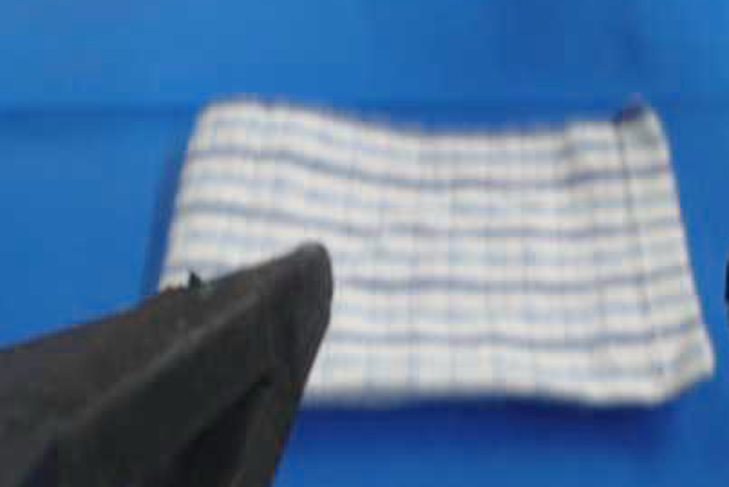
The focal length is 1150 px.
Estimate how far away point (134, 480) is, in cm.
10.5
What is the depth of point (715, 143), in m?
0.477
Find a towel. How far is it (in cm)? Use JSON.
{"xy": [509, 263], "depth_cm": 41.6}
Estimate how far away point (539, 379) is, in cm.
37.5
